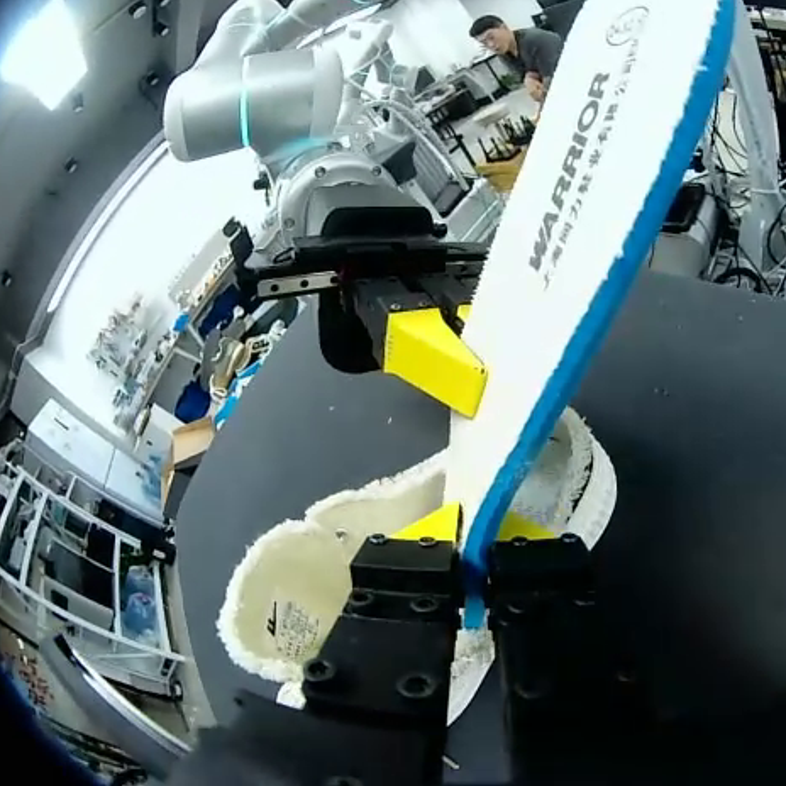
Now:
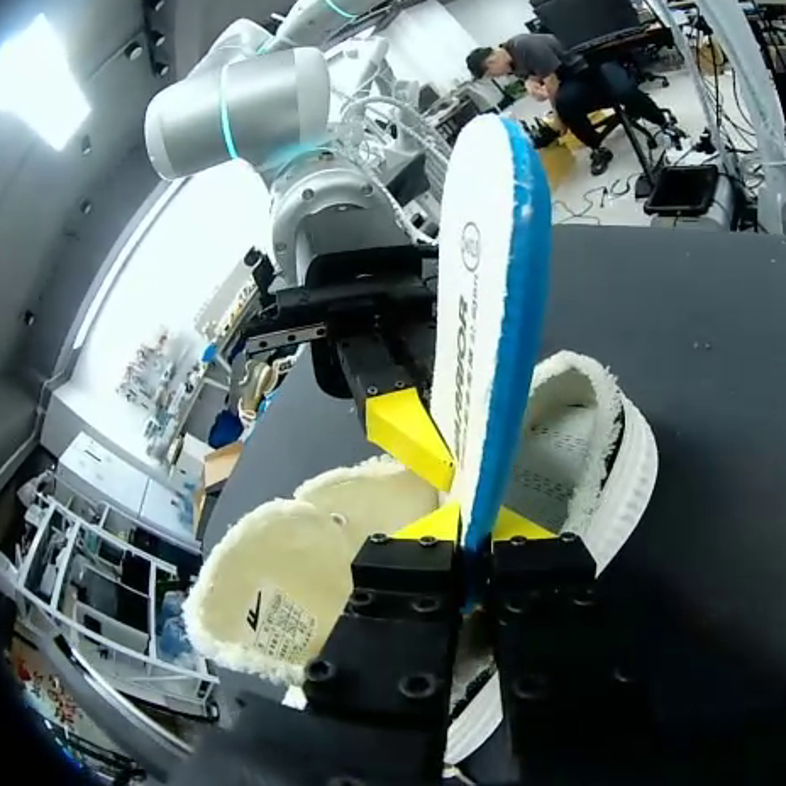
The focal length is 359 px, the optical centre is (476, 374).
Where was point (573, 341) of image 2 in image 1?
hidden
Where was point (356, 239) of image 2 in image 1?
moved
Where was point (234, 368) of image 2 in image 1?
[207, 342]
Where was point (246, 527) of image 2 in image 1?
[264, 547]
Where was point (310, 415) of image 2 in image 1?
[289, 408]
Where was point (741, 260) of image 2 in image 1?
[711, 313]
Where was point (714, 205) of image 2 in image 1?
[696, 224]
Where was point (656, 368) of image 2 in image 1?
[620, 409]
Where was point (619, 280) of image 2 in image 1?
hidden
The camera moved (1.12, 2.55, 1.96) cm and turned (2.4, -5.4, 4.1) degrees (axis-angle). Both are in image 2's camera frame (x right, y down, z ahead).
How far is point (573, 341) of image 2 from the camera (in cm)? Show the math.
Match in image 1: hidden, so can't triangulate
Depth by eye ~ 22.0 cm
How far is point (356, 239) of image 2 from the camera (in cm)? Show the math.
Match in image 1: it moved, so can't triangulate
Depth by eye ~ 17.5 cm
